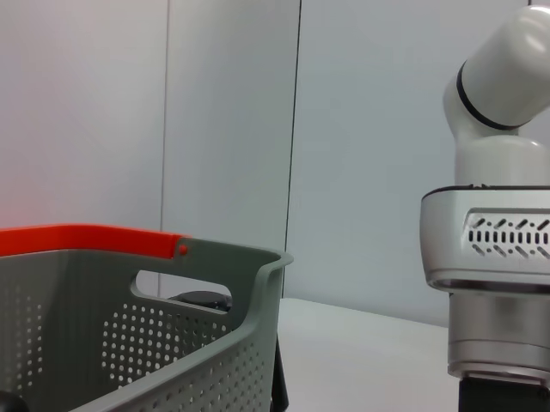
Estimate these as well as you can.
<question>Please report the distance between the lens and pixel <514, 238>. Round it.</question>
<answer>31 centimetres</answer>
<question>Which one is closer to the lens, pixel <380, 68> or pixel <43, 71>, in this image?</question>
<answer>pixel <43, 71></answer>
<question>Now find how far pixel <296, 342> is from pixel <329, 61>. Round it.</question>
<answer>51 centimetres</answer>
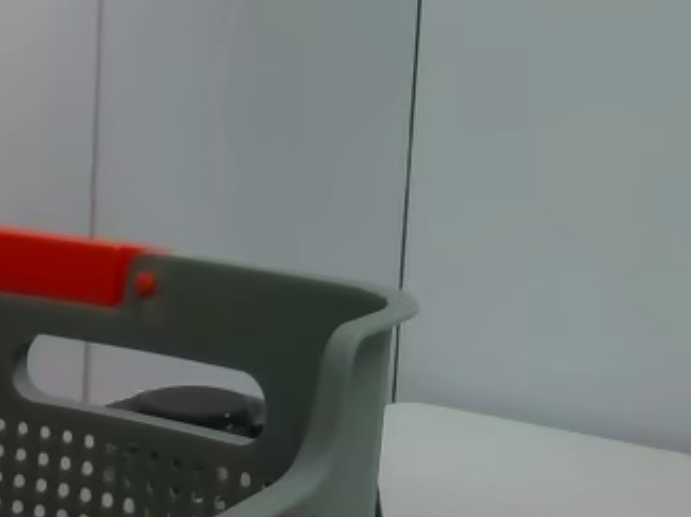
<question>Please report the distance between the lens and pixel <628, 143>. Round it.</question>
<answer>92 centimetres</answer>
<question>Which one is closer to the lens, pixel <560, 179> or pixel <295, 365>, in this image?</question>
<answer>pixel <295, 365></answer>
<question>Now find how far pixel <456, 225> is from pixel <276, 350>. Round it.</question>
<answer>55 centimetres</answer>
